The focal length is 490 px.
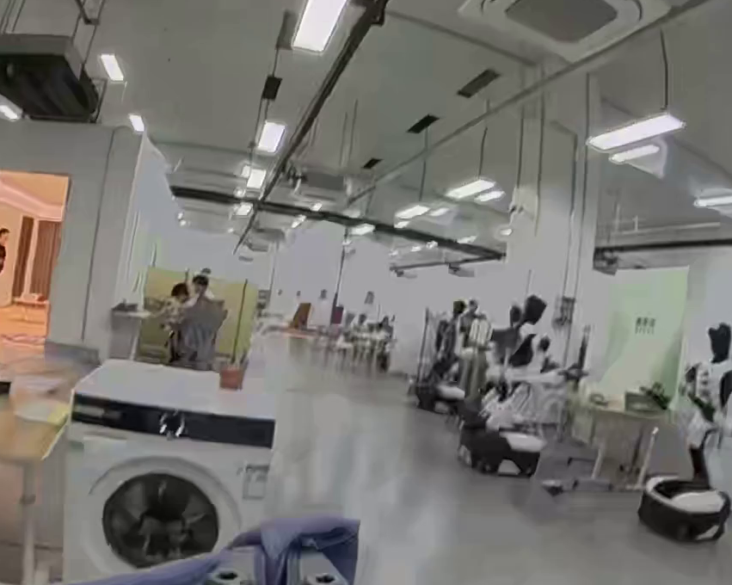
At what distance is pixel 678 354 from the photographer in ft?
13.360

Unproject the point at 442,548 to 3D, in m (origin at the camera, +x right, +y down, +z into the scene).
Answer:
(0.489, 1.447, 2.558)

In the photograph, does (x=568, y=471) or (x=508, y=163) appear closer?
(x=568, y=471)

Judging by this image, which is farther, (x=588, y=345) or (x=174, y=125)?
(x=174, y=125)

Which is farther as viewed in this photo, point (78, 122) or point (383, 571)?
point (78, 122)

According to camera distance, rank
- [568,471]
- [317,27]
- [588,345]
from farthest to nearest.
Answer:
1. [588,345]
2. [568,471]
3. [317,27]

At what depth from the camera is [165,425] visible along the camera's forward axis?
1208mm

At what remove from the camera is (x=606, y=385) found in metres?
4.875

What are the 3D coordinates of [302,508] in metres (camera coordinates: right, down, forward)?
(-0.363, 1.326, 2.802)

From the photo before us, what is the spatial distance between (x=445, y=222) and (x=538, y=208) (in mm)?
1842

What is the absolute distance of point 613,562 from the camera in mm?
2545

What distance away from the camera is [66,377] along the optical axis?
4.387 m

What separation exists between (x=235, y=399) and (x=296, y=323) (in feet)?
19.783

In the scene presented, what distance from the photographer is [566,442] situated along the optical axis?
5604mm

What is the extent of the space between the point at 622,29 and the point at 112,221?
5815 mm

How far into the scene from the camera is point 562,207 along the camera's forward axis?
6.694 m

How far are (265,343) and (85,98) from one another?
14.375 ft

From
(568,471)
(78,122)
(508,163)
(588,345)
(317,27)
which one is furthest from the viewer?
(508,163)

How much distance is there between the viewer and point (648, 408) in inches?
157.92

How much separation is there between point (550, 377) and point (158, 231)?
6.122 meters

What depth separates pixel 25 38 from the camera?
12.668 ft

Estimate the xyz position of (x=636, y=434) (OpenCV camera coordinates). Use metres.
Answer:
(3.016, 1.445, 4.748)

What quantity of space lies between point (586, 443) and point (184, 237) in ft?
21.436
